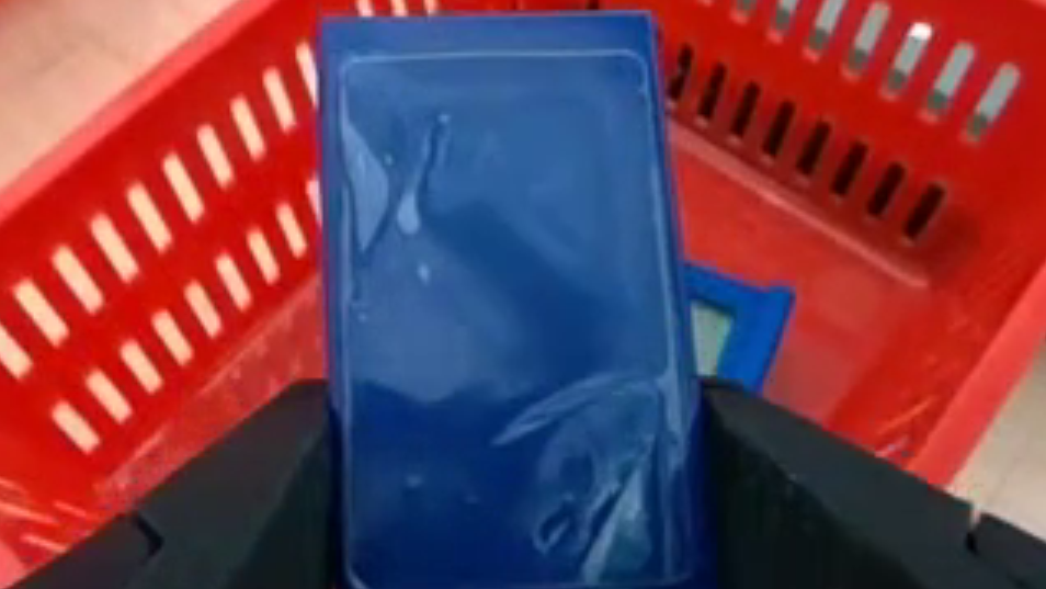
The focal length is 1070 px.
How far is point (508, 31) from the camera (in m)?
0.102
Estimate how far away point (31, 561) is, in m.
0.116
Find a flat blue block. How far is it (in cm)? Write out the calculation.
Location: (501, 337)
Endpoints: (325, 346), (693, 328)
Apparent size = √((693 − 325)² + (346 − 328)²) = 368 px
Actual size ≈ 3.3 cm
Depth = focal length × actual size ÷ apparent size = 1070 × 3.3 ÷ 368 = 9.6 cm
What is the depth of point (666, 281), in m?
0.097
